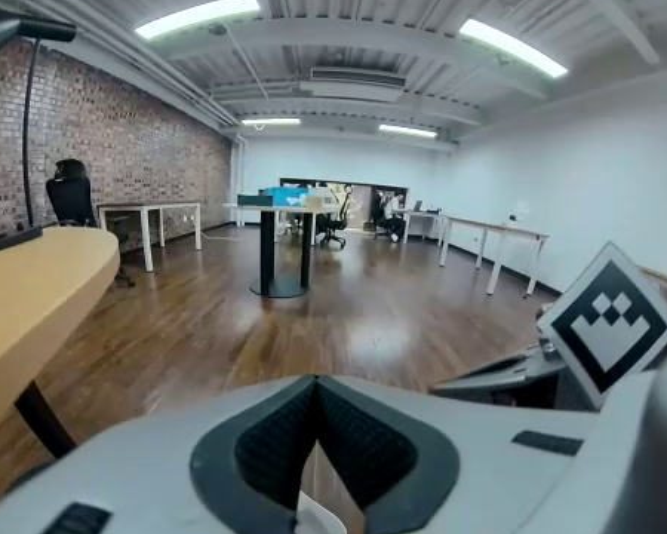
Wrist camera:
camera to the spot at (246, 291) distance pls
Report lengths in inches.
~73.5 in.
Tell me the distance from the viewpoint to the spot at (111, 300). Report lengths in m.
~1.307 m.
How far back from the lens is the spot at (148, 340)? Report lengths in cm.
~102.5 cm.
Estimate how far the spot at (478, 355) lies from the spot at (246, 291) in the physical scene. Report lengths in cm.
~181.5 cm.
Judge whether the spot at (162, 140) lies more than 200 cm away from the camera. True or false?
True.
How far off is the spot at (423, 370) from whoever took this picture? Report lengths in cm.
~114.0 cm.
